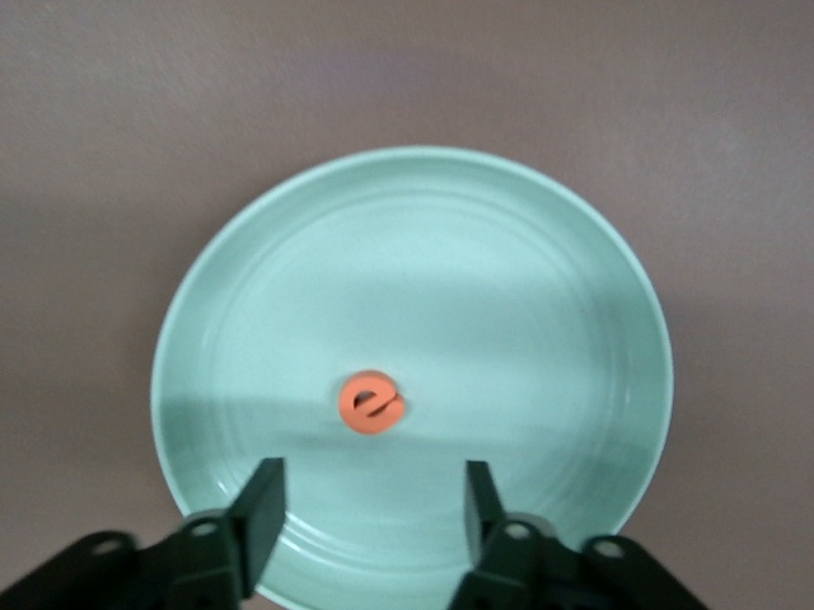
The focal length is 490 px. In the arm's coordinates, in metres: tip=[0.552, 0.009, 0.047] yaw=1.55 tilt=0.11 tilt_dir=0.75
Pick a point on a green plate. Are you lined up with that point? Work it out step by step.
Green plate: pixel (445, 270)
Spot straight below the gripper: (375, 434)
Gap right in the picture ≈ 0.030 m
Gap up in the picture ≈ 0.067 m
Picture right, in the arm's axes = (cos(yaw), sin(yaw)) = (cos(1.55), sin(1.55)) = (0.021, 1.000)
Picture up, in the arm's axes = (-sin(yaw), cos(yaw)) = (-1.000, 0.021)
Move = gap right × picture right + gap up × picture up = 0.030 × (0.021, 1.000) + 0.067 × (-1.000, 0.021) = (-0.066, 0.031) m
Target = tip + move = (0.552, 0.009) + (-0.066, 0.031) = (0.486, 0.040) m
Distance to move = √((-0.066)² + 0.031²) = 0.073 m
Lined up (within 0.02 m)? 0.073 ≥ 0.02, so no
